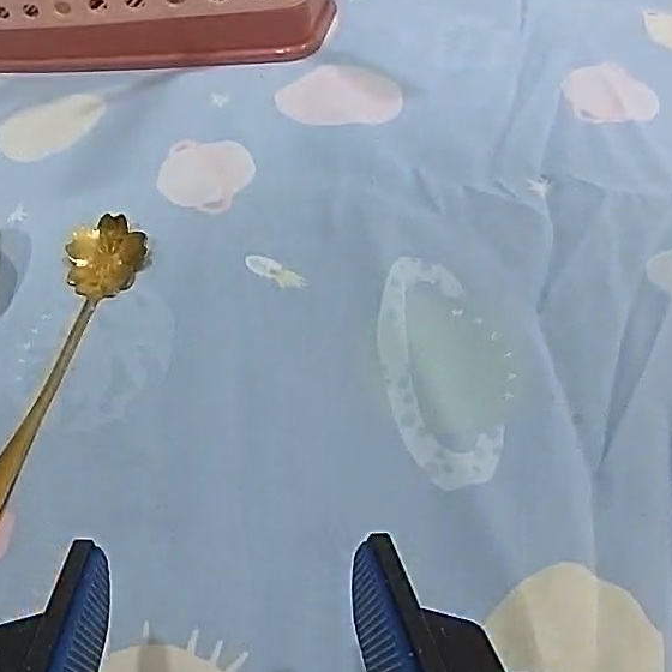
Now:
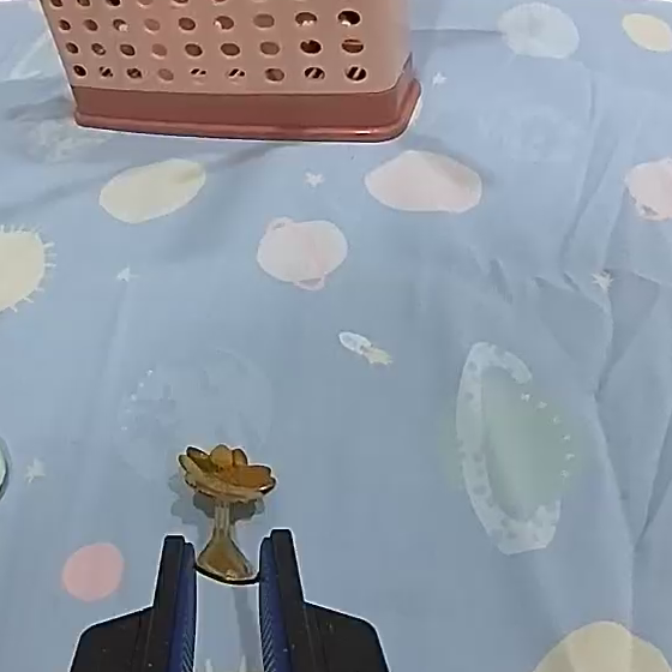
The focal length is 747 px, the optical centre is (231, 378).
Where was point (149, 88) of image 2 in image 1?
[47, 24]
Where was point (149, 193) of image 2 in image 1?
[47, 129]
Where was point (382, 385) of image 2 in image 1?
[295, 309]
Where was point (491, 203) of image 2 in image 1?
[414, 113]
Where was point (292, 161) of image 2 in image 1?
[197, 84]
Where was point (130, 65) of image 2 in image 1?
[25, 1]
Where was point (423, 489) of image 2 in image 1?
[344, 420]
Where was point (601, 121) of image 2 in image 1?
[532, 29]
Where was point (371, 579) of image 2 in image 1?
[289, 525]
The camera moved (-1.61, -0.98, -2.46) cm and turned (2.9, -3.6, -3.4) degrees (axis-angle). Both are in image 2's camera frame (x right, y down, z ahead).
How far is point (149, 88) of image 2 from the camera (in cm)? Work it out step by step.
Same point in image 1: (47, 24)
Lens distortion: too large to triangulate
Estimated depth ≈ 36.0 cm
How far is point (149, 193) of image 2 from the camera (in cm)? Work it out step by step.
Same point in image 1: (47, 129)
Lens distortion: too large to triangulate
Estimated depth ≈ 33.2 cm
